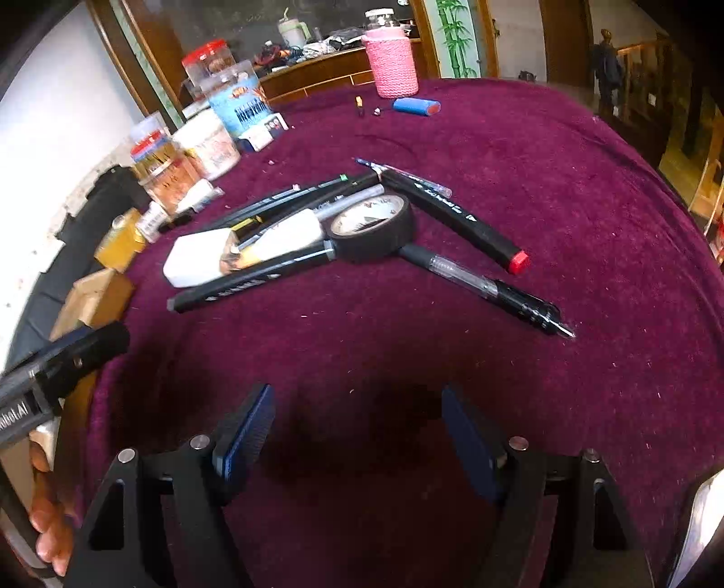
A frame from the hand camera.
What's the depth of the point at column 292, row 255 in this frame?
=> 0.186 m.
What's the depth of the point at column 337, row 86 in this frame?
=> 0.856 m.
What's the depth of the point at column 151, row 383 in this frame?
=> 0.180 m.
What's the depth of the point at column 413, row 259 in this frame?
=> 0.167 m.
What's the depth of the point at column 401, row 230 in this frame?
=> 0.162 m.
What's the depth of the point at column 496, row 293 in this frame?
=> 0.137 m.
